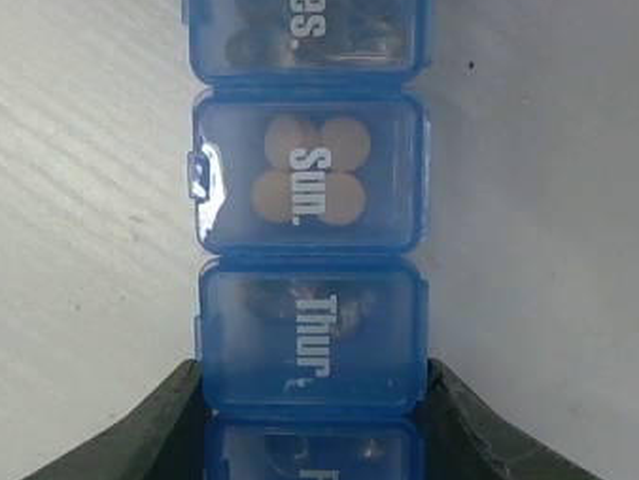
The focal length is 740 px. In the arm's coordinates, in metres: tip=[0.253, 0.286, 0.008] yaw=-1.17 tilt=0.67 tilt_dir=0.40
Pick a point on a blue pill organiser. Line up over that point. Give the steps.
Blue pill organiser: pixel (301, 339)
Spot straight below the gripper: (316, 373)
Error right in the picture ~ -0.003 m
Error up in the picture ~ 0.014 m
Picture right, in the arm's axes = (cos(yaw), sin(yaw)) = (cos(-1.17), sin(-1.17)) = (0.390, -0.921)
Picture up, in the arm's axes = (-sin(yaw), cos(yaw)) = (0.921, 0.390)
Move = error right * picture right + error up * picture up = -0.003 * (0.390, -0.921) + 0.014 * (0.921, 0.390) = (0.012, 0.008) m
Target = tip + move = (0.253, 0.286) + (0.012, 0.008) = (0.265, 0.294) m
Distance to move = sqrt(0.012**2 + 0.008**2) = 0.014 m
Lined up to begin with (within 0.02 m)? 0.014 < 0.02, so yes
